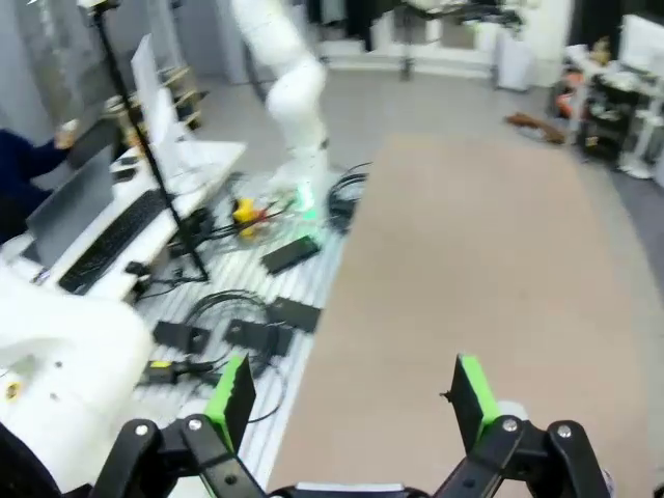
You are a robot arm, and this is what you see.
- the spot at pixel (474, 202) range from camera: 80.9 centimeters.
- the spot at pixel (159, 411) observed depth: 64.9 centimeters.
- distance from camera to the spot at pixel (184, 102): 329.8 centimeters.
- direct distance the spot at pixel (544, 35)–the spot at pixel (425, 341): 416.7 centimeters.
- dist the spot at pixel (159, 411) to the spot at pixel (308, 204): 66.7 centimeters.
- camera depth of the spot at pixel (606, 312): 56.5 centimeters.
- the spot at pixel (544, 35) z distance from camera: 304.5 centimeters.
- the spot at pixel (425, 341) distance to camera: 57.8 centimeters.
